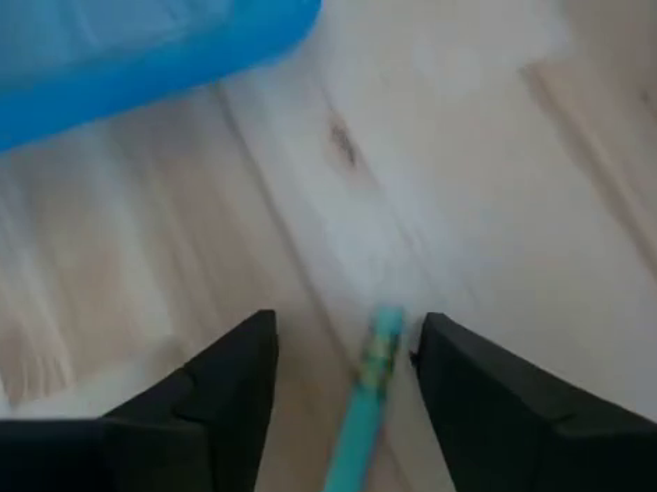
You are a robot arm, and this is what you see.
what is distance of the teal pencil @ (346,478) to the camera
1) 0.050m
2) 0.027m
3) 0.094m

3

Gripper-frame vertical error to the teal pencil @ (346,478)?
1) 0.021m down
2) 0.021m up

1

